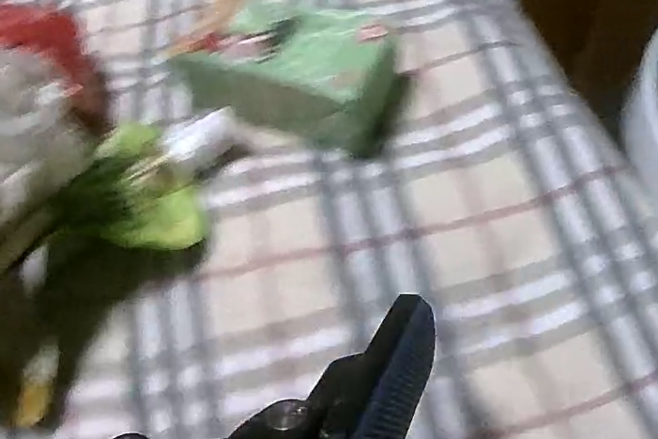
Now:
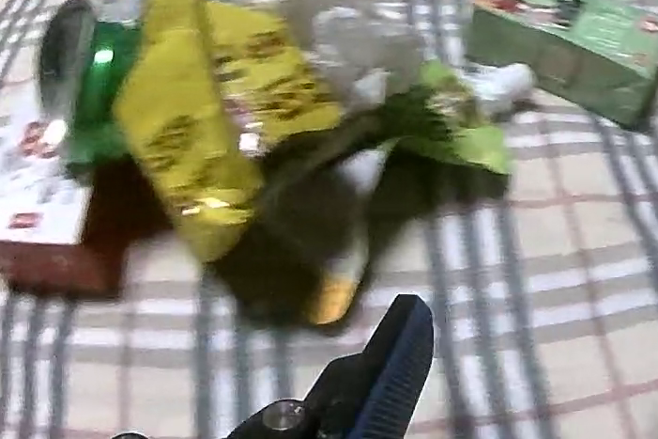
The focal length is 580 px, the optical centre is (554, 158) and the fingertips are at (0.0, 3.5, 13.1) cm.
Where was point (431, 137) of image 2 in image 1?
[106, 220]
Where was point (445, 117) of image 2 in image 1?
[134, 189]
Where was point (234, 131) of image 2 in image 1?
out of view
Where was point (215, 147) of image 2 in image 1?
out of view
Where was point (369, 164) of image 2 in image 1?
[36, 264]
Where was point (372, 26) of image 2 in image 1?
[6, 125]
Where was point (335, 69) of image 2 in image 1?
out of view
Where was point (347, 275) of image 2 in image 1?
[41, 379]
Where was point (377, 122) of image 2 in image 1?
[52, 213]
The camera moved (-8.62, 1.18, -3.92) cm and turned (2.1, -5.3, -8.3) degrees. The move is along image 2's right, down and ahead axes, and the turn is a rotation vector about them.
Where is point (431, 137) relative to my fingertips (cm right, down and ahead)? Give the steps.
In image 1: (106, 220)
Lens distortion: too large to triangulate
Estimated depth ≈ 19.6 cm
Right of the camera = (x − centre x) × depth ÷ focal length = (431 − 554) × 19.6 ÷ 580 = -4.2 cm
Down from the camera = (y − centre y) × depth ÷ focal length = (137 − 158) × 19.6 ÷ 580 = -0.7 cm
Offset = (right, down, depth) − fingertips = (-4.2, -0.7, 19.6) − (0.0, 3.5, 13.1) = (-4.2, -4.2, 6.5) cm
Would closing now pinch that exact spot? no
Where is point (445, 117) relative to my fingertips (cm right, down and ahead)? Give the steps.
In image 1: (134, 189)
Lens distortion: too large to triangulate
Estimated depth ≈ 20.3 cm
Right of the camera = (x − centre x) × depth ÷ focal length = (445 − 554) × 20.3 ÷ 580 = -3.8 cm
Down from the camera = (y − centre y) × depth ÷ focal length = (117 − 158) × 20.3 ÷ 580 = -1.4 cm
Offset = (right, down, depth) − fingertips = (-3.8, -1.4, 20.3) − (0.0, 3.5, 13.1) = (-3.8, -4.9, 7.2) cm
Would closing now pinch that exact spot? no
